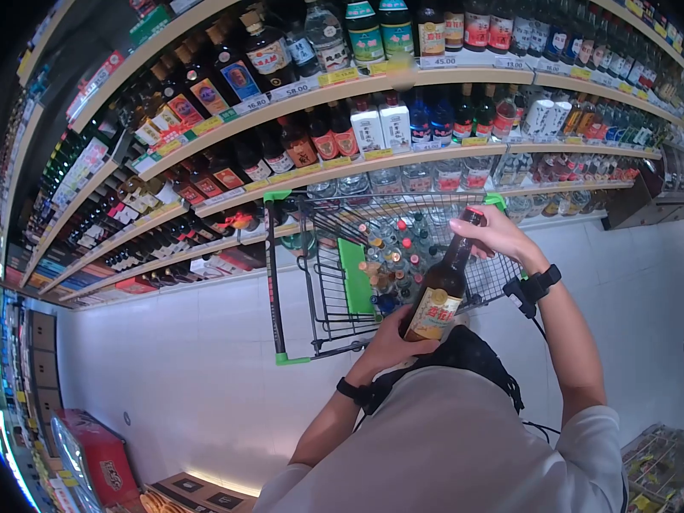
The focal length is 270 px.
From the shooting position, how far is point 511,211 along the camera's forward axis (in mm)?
1215

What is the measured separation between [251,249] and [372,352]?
1235 millimetres

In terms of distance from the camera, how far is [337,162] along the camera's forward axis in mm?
819

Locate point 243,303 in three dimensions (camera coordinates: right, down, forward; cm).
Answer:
(-72.8, 33.8, 183.3)

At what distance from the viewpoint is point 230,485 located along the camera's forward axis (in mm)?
1400

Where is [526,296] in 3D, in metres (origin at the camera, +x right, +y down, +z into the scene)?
(0.291, 0.060, 0.343)

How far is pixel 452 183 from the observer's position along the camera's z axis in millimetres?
1035

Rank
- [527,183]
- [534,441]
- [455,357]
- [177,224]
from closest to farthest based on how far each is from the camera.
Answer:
[534,441] → [455,357] → [527,183] → [177,224]

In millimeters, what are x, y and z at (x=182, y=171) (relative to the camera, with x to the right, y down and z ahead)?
(-599, -323, 823)

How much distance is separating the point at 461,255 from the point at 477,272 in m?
0.746

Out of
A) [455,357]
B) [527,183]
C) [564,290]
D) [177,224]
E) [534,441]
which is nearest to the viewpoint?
[534,441]

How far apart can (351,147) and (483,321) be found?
3.882 ft

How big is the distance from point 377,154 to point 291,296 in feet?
3.340

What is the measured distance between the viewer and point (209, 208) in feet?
3.232

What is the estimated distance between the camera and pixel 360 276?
3.107 ft

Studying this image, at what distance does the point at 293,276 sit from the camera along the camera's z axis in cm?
156.6

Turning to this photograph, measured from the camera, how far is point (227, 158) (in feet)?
2.551

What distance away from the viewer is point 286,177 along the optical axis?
34.82 inches

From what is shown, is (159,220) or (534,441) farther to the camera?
(159,220)

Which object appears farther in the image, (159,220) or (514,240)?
(159,220)

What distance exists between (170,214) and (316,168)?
70.7 centimetres

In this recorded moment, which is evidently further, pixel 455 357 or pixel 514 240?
pixel 455 357

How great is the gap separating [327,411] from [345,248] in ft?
2.029
